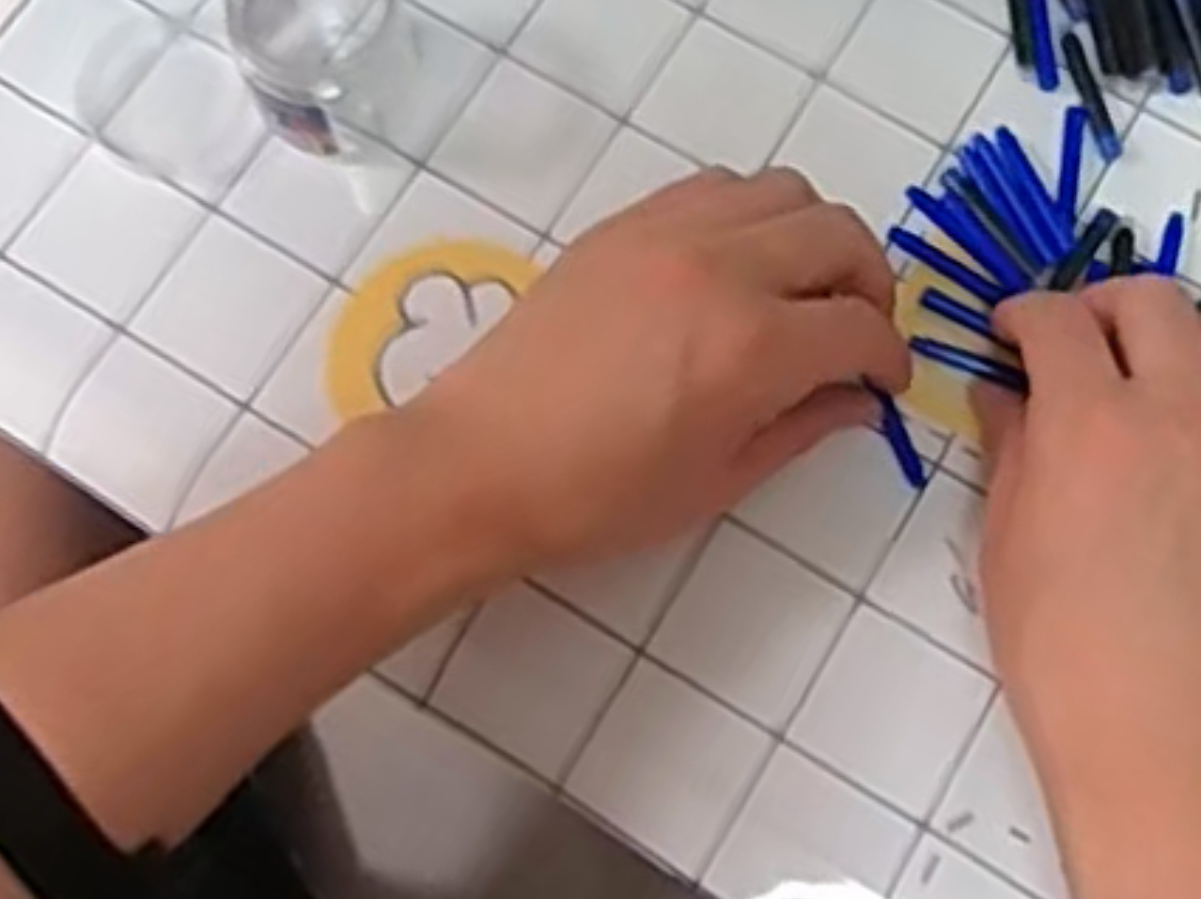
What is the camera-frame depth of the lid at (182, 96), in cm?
51.8
